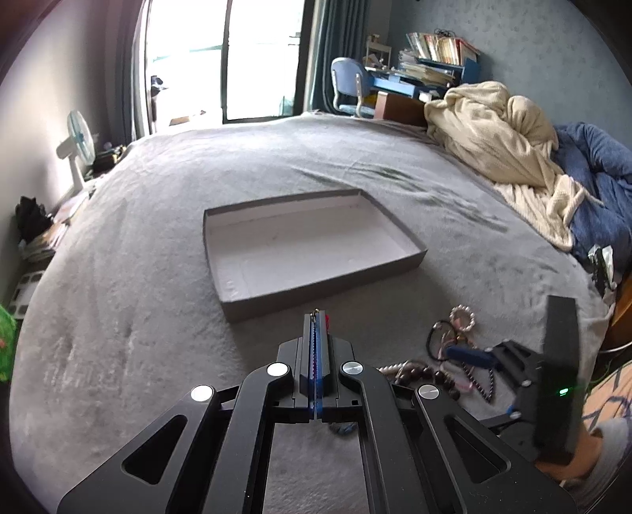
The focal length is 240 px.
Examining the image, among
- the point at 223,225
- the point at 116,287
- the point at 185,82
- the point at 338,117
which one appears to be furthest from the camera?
the point at 185,82

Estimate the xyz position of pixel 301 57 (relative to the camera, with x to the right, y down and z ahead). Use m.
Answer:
(-0.153, -2.070, 1.824)

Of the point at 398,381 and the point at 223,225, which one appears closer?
the point at 398,381

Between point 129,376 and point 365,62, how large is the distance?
2682 millimetres

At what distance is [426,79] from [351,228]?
1290 mm

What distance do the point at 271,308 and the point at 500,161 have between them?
1.056 m

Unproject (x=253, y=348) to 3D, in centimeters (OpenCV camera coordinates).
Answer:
(-6.4, 8.8, 23.2)

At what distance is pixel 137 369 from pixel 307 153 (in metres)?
0.672

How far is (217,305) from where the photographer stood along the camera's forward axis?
265 mm

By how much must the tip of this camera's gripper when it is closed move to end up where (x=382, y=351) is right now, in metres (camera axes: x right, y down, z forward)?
(0.073, 0.063, 0.115)

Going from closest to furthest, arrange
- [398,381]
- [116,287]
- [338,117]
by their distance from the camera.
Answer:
[398,381]
[116,287]
[338,117]

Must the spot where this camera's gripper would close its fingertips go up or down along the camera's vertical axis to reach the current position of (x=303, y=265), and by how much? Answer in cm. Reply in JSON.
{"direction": "up", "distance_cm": 2.9}

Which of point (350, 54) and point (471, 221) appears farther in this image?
point (350, 54)

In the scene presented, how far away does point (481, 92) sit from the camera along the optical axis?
0.740 meters

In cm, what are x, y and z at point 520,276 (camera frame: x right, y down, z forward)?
(43.3, 3.1, 38.0)

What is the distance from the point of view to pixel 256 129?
0.833m

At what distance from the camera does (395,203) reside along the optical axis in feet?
1.624

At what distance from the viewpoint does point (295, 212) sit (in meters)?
0.423

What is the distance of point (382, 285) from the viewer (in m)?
0.321

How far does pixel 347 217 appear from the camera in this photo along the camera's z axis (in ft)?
1.422

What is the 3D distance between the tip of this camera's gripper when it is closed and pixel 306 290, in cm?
13.2

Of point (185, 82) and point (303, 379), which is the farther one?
point (185, 82)

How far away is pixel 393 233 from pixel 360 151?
1.528ft

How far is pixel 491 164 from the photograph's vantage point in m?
0.785

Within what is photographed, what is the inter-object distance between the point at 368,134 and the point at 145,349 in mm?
1063

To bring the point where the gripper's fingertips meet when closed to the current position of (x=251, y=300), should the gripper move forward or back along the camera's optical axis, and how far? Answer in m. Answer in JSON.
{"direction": "forward", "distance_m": 0.106}

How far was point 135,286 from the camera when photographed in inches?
10.27
